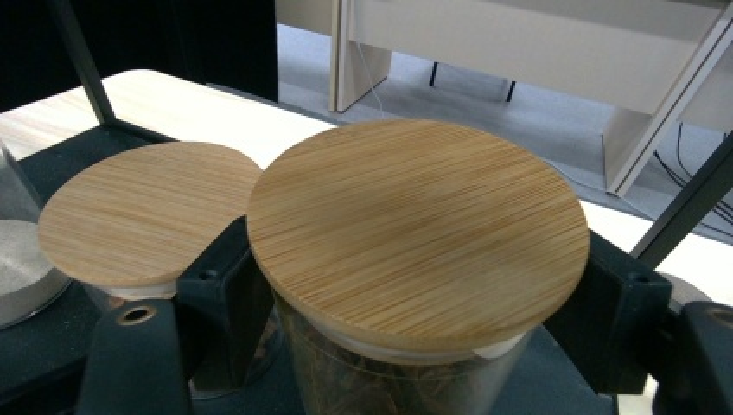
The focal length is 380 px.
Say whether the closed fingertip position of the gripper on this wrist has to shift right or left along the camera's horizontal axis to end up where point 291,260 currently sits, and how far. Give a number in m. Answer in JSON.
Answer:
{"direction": "left", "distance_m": 0.020}

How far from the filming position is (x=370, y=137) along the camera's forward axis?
0.08m

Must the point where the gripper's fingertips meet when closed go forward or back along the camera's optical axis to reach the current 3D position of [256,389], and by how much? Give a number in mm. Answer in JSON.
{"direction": "forward", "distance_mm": 51}

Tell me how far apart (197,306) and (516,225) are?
0.06 meters

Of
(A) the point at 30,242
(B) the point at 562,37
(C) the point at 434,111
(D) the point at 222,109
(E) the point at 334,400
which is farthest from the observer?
(C) the point at 434,111

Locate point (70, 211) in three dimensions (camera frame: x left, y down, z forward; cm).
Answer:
(9.1, 0.1, 11.4)

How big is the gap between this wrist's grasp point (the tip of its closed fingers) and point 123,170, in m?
0.10

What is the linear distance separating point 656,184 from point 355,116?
1298 mm

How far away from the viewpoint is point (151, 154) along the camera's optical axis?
0.14m

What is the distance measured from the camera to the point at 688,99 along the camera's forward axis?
1.15 m

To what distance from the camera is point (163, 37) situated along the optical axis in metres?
1.22

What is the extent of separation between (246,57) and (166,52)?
259 mm

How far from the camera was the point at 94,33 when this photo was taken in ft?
3.33

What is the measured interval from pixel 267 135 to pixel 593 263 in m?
0.32

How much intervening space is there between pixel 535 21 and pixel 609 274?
1.41 meters

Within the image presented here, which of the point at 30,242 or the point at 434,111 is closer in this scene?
the point at 30,242

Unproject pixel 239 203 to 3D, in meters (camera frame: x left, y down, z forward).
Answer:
(0.041, -0.002, 0.123)

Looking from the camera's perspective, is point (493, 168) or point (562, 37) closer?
point (493, 168)

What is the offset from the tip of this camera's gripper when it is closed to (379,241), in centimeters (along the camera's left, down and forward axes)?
(0.7, -0.1, -5.3)

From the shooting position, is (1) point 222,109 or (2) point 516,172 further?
(1) point 222,109

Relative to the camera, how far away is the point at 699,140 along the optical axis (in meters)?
1.81

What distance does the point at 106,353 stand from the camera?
0.05 metres

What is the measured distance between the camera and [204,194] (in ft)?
0.41

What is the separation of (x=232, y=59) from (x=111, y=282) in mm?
1379

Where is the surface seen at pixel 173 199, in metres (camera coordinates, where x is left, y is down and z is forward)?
(0.062, -0.003, 0.122)

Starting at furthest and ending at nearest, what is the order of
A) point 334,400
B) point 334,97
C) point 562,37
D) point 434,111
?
point 434,111, point 334,97, point 562,37, point 334,400

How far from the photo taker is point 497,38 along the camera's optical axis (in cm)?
130.6
